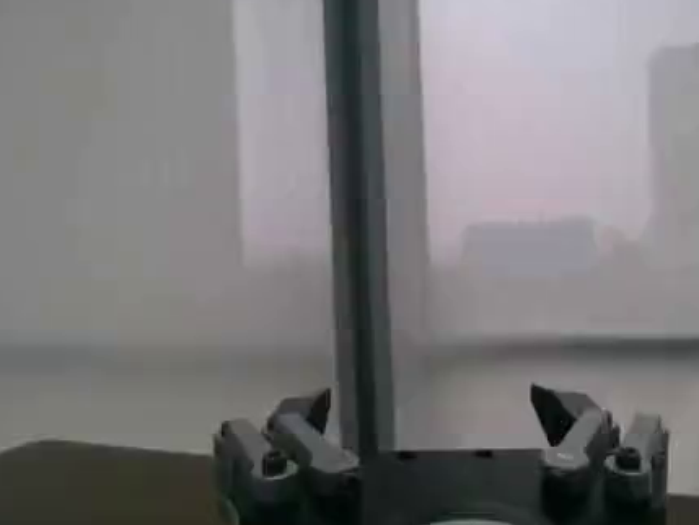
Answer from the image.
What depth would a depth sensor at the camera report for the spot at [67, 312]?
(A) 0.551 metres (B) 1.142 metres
(B) 1.142 metres

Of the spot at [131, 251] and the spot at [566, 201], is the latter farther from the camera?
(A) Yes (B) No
(B) No

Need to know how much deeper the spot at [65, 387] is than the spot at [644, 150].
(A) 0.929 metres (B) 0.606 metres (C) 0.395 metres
(C) 0.395 metres

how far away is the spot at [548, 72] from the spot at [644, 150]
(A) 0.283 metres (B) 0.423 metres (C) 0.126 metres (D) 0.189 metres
(D) 0.189 metres

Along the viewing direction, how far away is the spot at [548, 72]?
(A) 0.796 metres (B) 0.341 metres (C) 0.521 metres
(A) 0.796 metres

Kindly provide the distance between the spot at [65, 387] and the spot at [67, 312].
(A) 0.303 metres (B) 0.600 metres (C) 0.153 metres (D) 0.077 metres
(C) 0.153 metres

